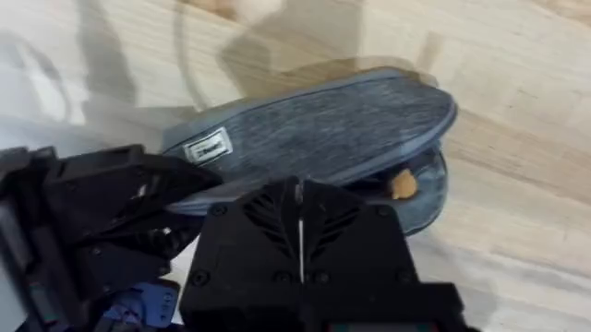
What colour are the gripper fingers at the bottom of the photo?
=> The gripper fingers are black.
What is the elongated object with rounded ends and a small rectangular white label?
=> It is a grey fabric pouch resembling a pencil case.
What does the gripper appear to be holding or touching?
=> Apparently the edge of a fabric pouch
Relative to the camera, is the bag at <332, 124> farther off than the surface at <507, 276>? Yes or no?
=> No
Does the surface at <486, 150> sit beyond the 42 centimeters mark from the camera? Yes or no?
=> No
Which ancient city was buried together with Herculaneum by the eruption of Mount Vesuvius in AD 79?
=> Pompeii
For this image, determine the depth of the surface at <361, 119>. Report lengths in centimeters.
=> 22.4 centimeters
How far does the surface at <218, 193> lie from the point of view of this shot? Report lengths in centimeters.
=> 23.4 centimeters
